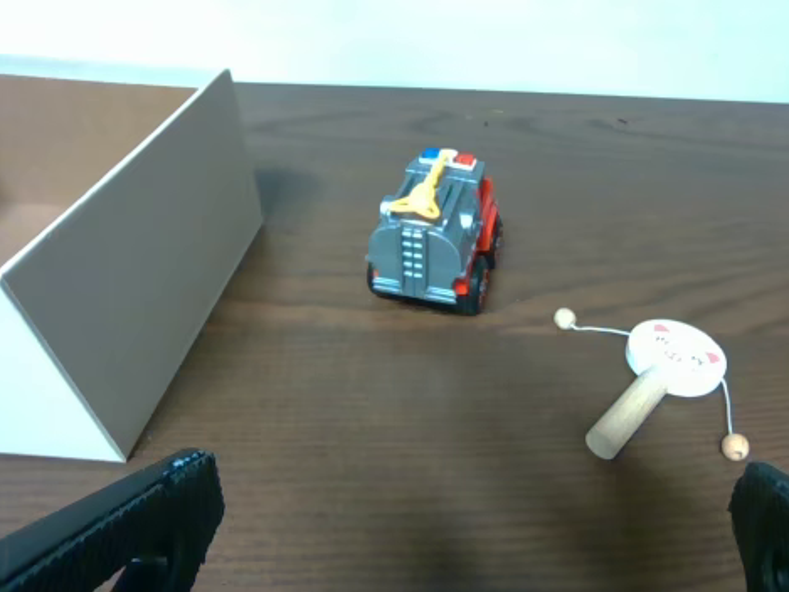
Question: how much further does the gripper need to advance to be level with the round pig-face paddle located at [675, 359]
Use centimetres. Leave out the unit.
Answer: 16.4

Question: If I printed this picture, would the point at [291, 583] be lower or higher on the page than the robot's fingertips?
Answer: lower

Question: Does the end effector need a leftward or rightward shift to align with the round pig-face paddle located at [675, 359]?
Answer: right

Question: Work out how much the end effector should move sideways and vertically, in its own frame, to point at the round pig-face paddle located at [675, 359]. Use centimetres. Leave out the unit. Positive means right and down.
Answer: 10.1, 6.8

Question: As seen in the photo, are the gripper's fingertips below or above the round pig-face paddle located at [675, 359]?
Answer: below

